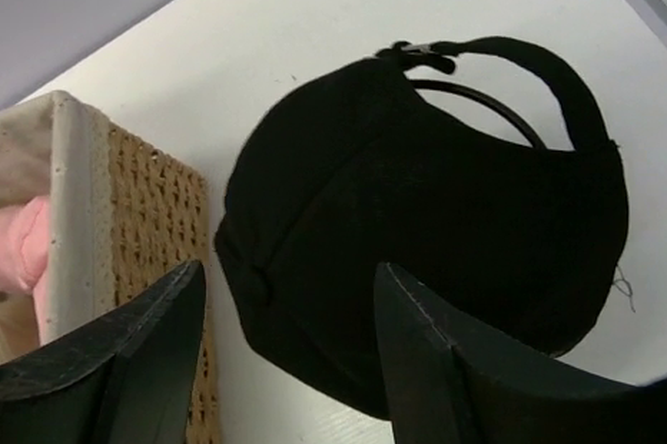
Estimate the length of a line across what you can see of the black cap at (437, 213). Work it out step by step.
True span ≈ 16.1 cm
Endpoints: (229, 287), (618, 149)
Span in the image = √((618 − 229)² + (287 − 149)²) = 413 px
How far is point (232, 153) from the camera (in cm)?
52.3
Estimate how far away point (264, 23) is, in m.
0.554
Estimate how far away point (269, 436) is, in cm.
43.1
